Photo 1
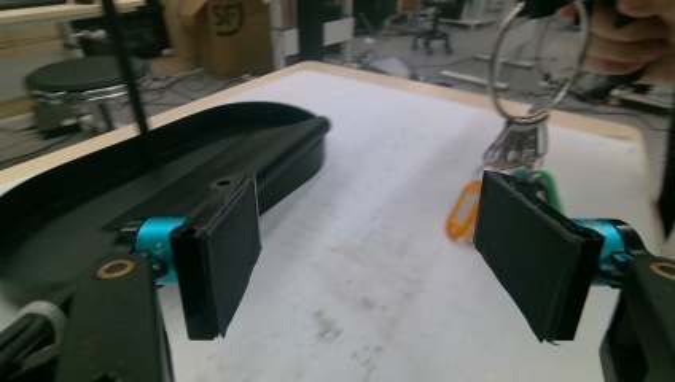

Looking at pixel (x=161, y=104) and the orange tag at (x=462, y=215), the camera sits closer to the orange tag at (x=462, y=215).
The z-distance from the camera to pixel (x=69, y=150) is 41 cm.
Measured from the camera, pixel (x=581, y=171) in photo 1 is 36 cm away.
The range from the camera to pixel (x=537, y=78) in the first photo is 262 cm.
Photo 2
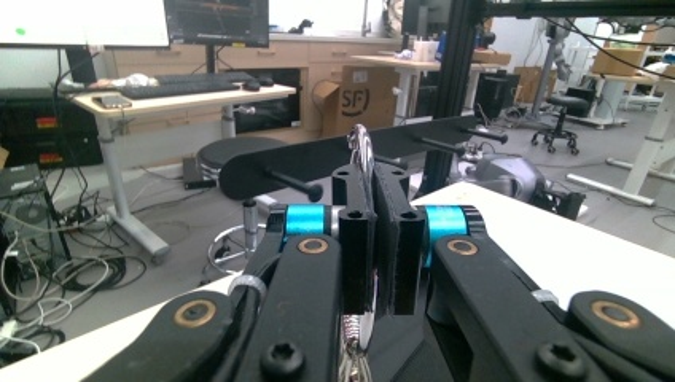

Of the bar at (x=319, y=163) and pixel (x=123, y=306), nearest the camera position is the bar at (x=319, y=163).
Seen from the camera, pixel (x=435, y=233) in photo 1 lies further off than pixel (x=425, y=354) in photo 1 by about 8 cm.
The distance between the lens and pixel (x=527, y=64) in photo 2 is 395 cm.
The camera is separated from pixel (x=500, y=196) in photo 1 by 10 cm.
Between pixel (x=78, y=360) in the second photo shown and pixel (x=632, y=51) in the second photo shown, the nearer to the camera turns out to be pixel (x=78, y=360) in the second photo shown.
